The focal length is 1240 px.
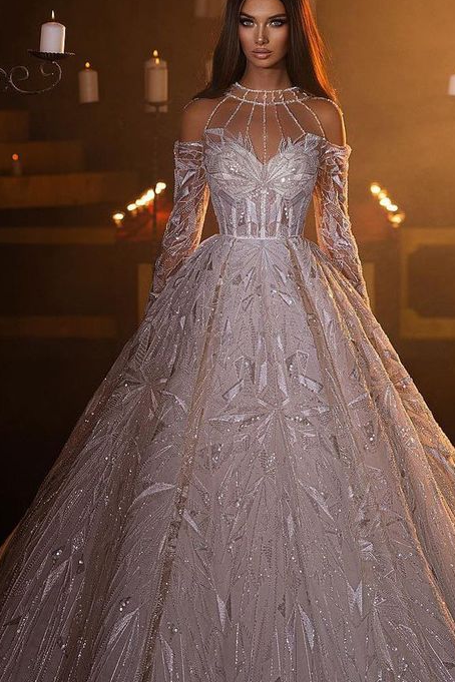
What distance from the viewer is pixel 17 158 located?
7.26 metres

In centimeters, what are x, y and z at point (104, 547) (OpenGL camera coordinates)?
(-23, -39, -235)

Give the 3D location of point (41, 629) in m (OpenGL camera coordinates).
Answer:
(-0.35, -0.54, -2.32)

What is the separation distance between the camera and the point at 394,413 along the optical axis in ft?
8.08

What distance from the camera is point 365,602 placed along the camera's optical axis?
2196 mm

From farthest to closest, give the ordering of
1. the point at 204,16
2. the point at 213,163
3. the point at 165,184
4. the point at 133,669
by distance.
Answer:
1. the point at 165,184
2. the point at 204,16
3. the point at 213,163
4. the point at 133,669

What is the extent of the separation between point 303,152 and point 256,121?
4.8 inches

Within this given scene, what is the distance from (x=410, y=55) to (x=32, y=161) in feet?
7.48

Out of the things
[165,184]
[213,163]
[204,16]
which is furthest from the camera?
[165,184]

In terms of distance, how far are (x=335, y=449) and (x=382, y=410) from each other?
7.1 inches

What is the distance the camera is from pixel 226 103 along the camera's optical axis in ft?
8.83

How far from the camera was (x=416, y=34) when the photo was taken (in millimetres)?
7098

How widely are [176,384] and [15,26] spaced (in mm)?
5083

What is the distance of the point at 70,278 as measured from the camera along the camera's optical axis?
7.20m

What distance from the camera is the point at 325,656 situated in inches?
84.4

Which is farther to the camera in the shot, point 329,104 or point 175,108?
point 175,108

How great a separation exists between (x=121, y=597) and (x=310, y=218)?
3.85 meters

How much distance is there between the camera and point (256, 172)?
8.68 feet

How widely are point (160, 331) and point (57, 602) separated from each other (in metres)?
0.59

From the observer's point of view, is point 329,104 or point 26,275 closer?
point 329,104

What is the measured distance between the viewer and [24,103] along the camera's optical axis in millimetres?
7424

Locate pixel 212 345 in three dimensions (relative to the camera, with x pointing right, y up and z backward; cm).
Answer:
(-3, -1, -245)

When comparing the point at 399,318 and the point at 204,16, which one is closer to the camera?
the point at 204,16
